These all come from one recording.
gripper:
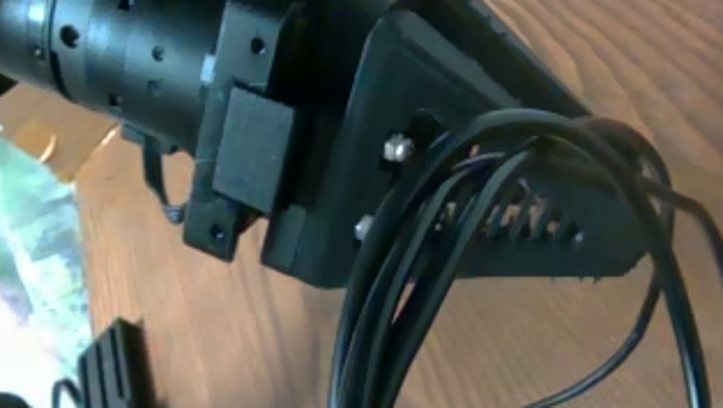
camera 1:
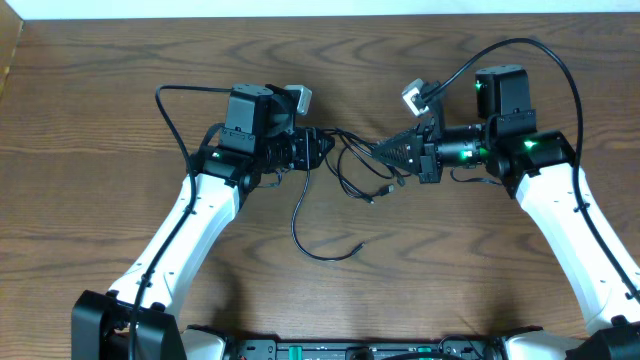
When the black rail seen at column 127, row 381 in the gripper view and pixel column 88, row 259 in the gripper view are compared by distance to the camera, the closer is the black rail seen at column 127, row 381 in the gripper view.
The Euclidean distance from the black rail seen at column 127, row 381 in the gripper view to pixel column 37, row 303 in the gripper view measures 53.5 cm.
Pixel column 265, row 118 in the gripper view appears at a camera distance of 16.2 cm.
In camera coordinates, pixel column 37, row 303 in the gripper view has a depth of 103.4 cm.
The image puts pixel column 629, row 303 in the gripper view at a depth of 37.2 cm.
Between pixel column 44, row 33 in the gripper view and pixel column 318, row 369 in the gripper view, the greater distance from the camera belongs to pixel column 318, row 369 in the gripper view.
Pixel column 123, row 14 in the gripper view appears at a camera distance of 19.0 cm.
